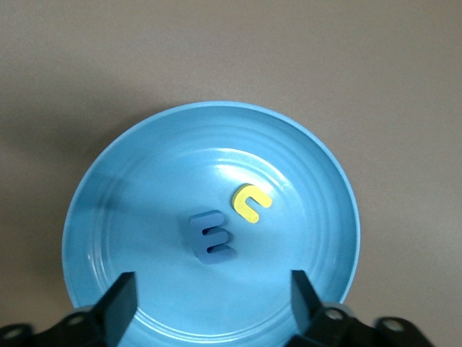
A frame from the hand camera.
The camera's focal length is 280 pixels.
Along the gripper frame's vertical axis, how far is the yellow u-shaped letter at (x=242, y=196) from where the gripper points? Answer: 4.1 centimeters up.
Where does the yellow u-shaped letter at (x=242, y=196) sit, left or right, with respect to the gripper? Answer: Right.
